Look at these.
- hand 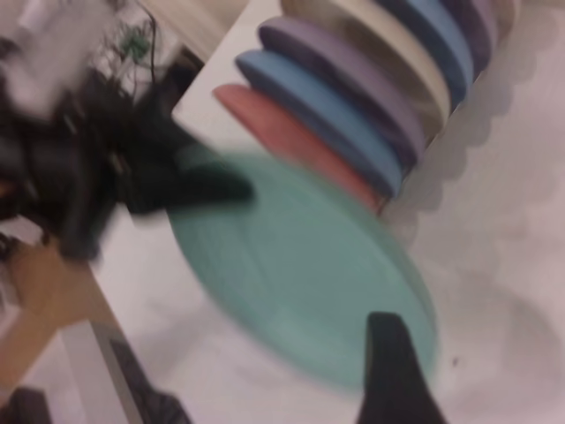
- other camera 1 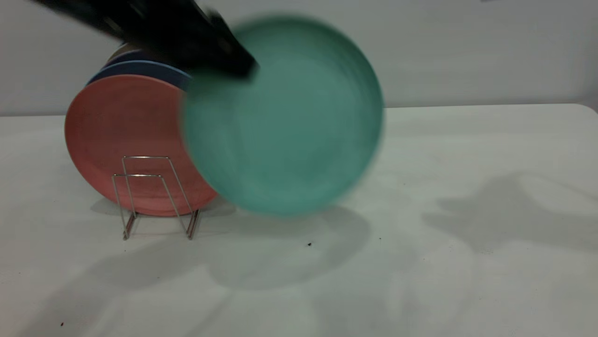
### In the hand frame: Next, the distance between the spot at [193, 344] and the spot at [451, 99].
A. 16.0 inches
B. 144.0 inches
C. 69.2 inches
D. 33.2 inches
A

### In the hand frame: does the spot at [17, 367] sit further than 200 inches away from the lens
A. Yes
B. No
B

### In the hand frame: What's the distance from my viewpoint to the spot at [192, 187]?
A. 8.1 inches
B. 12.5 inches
B

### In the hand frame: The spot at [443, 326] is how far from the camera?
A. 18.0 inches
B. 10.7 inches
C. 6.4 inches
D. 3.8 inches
A

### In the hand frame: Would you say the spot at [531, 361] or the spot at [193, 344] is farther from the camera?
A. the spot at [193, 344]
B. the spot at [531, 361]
A

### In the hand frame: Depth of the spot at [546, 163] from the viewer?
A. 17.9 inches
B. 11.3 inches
A

